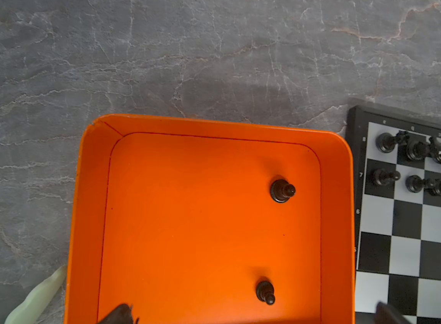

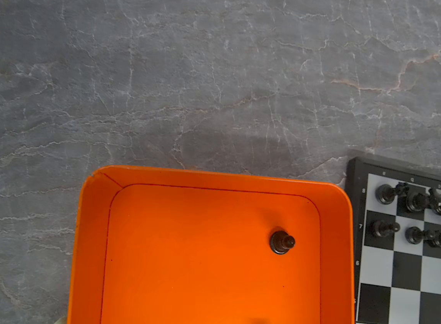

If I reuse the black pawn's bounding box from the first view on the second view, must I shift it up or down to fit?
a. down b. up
a.
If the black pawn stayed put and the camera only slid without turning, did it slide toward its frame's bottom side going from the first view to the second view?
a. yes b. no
b.
